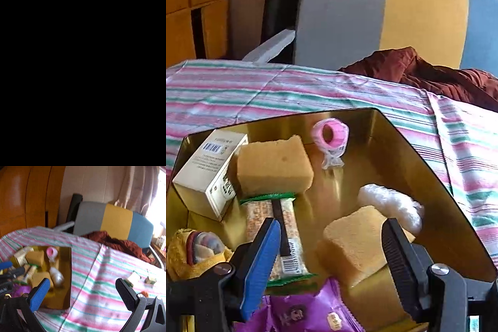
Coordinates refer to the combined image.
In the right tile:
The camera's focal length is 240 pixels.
Say the depth of the white plastic wad @ [390, 201]. (Unit: metres) Use a full sentence. The distance between the camera and the white plastic wad @ [390, 201] comes out to 0.230 meters.
Looking at the pink tape roll @ [330, 133], how wide is it? (Unit: metres) Use a full sentence. From the image, the width of the pink tape roll @ [330, 133] is estimated at 0.038 meters.
What is the distance between the white plastic wad @ [390, 201] and the gold tray @ [432, 176], measured point to point? (Unit: metres) Use a full sentence. distance from the white plastic wad @ [390, 201] to the gold tray @ [432, 176] is roughly 0.057 meters
